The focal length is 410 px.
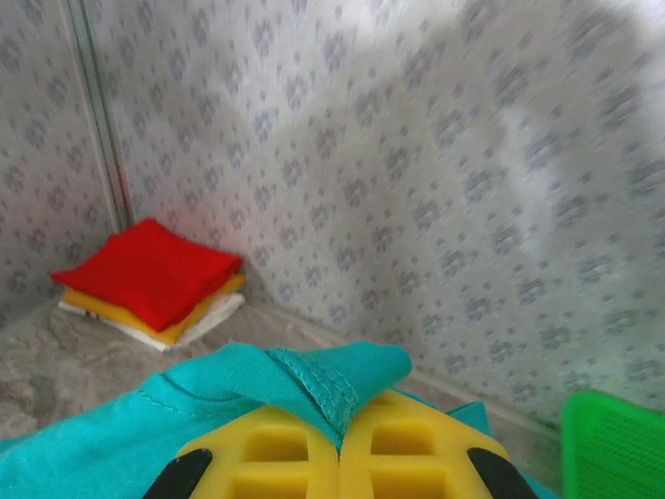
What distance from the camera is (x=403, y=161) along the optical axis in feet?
1.896

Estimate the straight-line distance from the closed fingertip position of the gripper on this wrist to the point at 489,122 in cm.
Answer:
49.2

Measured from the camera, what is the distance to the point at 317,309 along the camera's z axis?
2.624ft

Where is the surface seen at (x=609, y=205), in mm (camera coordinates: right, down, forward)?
(332, -54, 485)

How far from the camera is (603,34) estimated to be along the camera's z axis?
0.414 m

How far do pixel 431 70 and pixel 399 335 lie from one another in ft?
1.452

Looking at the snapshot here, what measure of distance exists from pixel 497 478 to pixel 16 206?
0.902m

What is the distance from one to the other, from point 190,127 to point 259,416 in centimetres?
74.4

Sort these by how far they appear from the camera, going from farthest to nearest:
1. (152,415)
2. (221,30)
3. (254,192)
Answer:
(254,192) > (221,30) > (152,415)

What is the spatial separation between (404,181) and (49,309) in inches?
27.45

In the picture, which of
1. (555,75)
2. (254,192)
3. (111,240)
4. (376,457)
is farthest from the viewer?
(111,240)

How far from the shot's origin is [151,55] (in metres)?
0.696

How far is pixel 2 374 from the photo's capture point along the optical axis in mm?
639

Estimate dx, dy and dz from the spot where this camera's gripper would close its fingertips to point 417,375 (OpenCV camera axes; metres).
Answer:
(0.148, 0.189, 0.630)

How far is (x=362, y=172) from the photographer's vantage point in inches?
24.23

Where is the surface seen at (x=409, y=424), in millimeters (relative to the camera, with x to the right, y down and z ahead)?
(13, 31, 72)

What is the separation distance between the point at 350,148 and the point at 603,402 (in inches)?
20.54

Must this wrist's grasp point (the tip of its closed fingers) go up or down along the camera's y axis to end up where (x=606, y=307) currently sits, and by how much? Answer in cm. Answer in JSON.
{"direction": "down", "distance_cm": 4.2}

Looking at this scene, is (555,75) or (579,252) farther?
(579,252)

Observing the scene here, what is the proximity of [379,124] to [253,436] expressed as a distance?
0.546 metres

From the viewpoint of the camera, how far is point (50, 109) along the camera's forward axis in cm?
72.1

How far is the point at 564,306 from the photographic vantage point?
568 millimetres

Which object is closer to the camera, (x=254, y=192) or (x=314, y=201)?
(x=314, y=201)

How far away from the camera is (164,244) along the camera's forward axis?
84.5 centimetres

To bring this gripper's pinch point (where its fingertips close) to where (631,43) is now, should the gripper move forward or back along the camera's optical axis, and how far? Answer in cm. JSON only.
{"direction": "forward", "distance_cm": 31.4}

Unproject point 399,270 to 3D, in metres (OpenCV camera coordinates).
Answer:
(0.108, 0.034, 0.668)

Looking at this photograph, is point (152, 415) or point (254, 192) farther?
point (254, 192)
